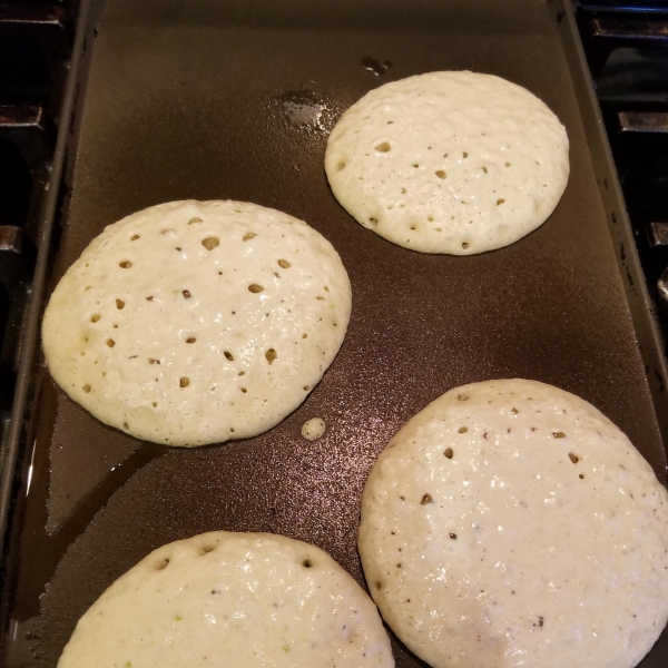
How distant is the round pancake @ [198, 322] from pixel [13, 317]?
Around 8.5 cm.
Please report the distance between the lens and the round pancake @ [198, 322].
Around 37.1 cm.
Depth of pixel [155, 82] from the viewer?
Around 44.9 cm.
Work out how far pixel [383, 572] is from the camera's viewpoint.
Around 34.3 cm.
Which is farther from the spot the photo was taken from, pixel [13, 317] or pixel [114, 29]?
Pixel [114, 29].
